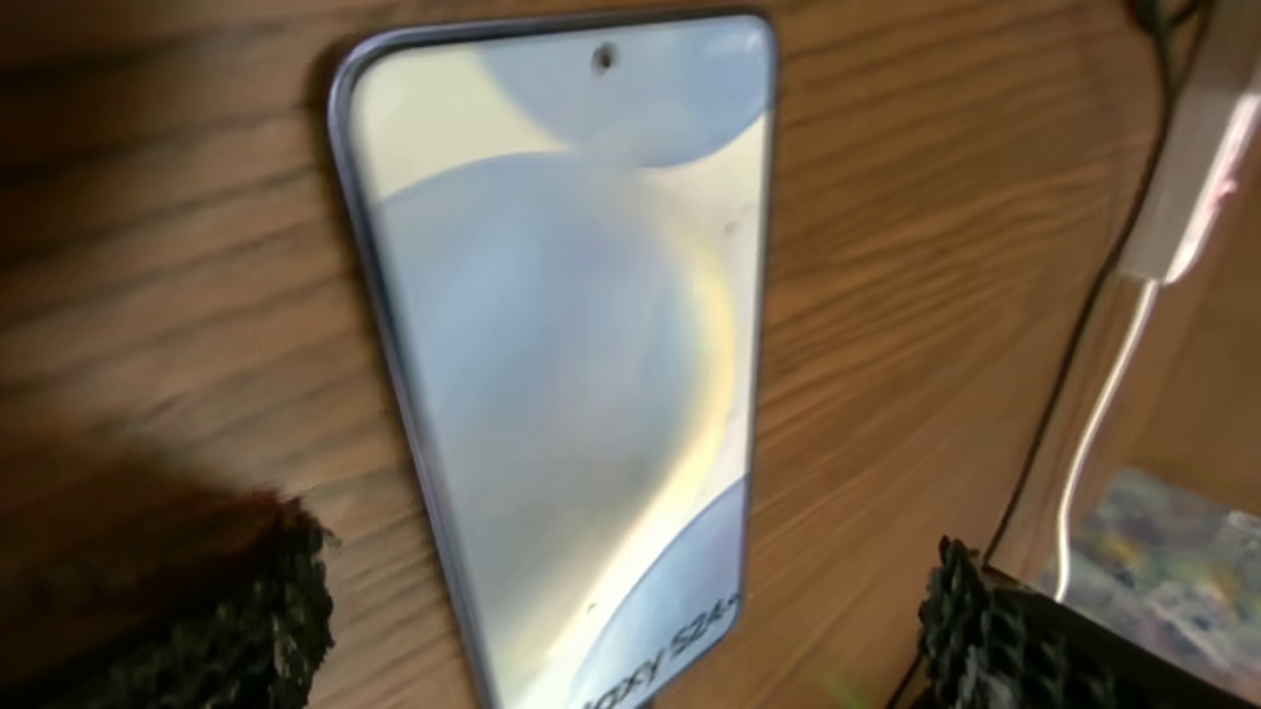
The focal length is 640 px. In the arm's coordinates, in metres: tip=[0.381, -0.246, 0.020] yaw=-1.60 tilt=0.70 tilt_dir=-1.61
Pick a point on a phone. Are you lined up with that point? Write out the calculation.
Phone: at (554, 140)
Where the gripper would land if lowered vertically: (525, 488)
Gap right in the image ≈ 0.008 m
Gap up in the image ≈ 0.059 m
Image right, in the arm's axes = (cos(yaw), sin(yaw)) = (cos(-1.60), sin(-1.60)) = (-0.029, -1.000)
Image up, in the arm's axes = (-sin(yaw), cos(yaw)) = (1.000, -0.029)
Move = gap right × image right + gap up × image up = 0.008 × (-0.029, -1.000) + 0.059 × (1.000, -0.029) = (0.059, -0.010) m
New position = tip + move = (0.381, -0.246) + (0.059, -0.010) = (0.440, -0.256) m
Length of the move = √(0.059² + (-0.010)²) = 0.060 m
Lined up (within 0.02 m)? 0.060 ≥ 0.02, so no
